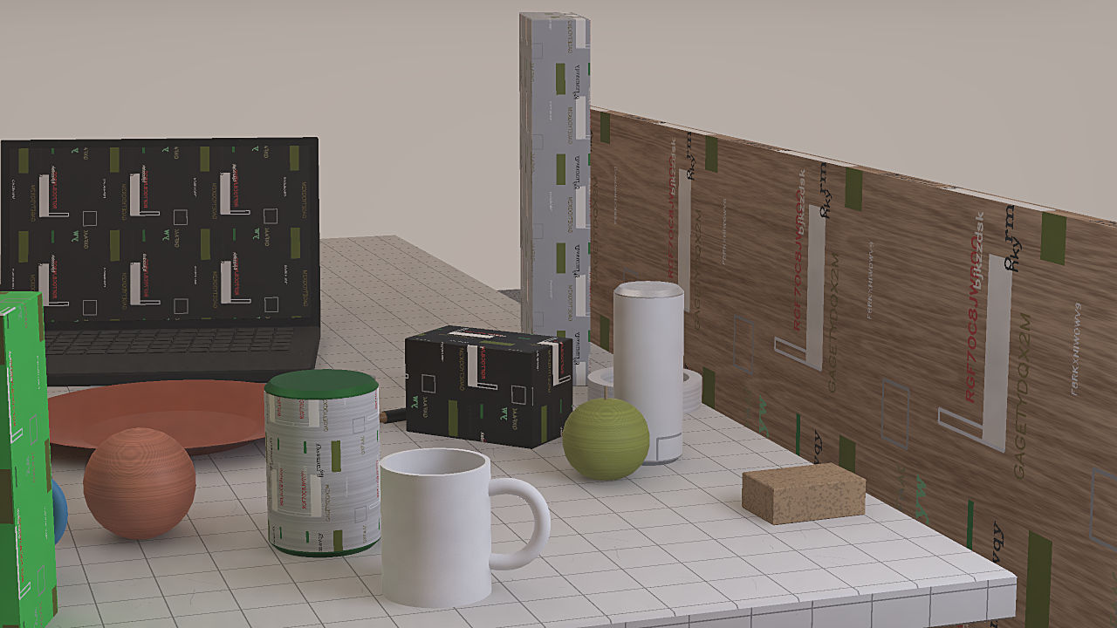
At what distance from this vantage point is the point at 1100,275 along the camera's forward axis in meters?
1.587

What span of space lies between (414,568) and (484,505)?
56mm

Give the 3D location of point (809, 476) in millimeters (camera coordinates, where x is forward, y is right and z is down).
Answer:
(1387, 173, 112)

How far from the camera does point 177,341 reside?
1.930 metres

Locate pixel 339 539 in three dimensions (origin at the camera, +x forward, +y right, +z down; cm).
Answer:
(128.9, -14.1, 14.5)

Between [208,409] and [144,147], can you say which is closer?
[208,409]

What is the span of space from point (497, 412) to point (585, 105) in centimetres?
31.6

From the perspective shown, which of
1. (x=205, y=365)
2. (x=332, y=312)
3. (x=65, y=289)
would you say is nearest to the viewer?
(x=205, y=365)

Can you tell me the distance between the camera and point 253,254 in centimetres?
201.2

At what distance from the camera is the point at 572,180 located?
175.6 cm

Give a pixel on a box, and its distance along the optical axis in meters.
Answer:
(803, 494), 1.366 meters

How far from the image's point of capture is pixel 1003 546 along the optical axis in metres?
1.753

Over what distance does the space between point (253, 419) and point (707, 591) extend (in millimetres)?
553

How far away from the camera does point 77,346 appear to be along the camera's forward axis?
1906 millimetres

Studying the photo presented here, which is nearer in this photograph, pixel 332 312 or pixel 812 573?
pixel 812 573

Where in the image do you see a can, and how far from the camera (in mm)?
[651, 361], 1500 mm

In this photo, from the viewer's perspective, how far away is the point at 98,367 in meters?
1.817

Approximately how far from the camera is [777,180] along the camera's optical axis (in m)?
2.149

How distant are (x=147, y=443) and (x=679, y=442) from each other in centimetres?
41.9
